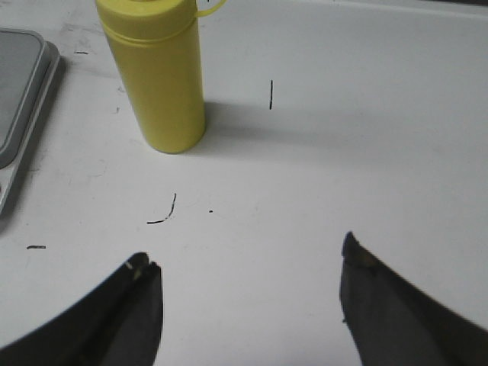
> Looking at the image, does the bottle located at <151, 34> sit to the right of the end effector? Write 1 for yes and 0 for no.
0
> What's the approach distance from the fingertips to the bottle located at <151, 34>?
145 mm
> What vertical jog, in the end effector's frame, puts the fingertips in line with the bottle located at <151, 34>?
Up 70 mm
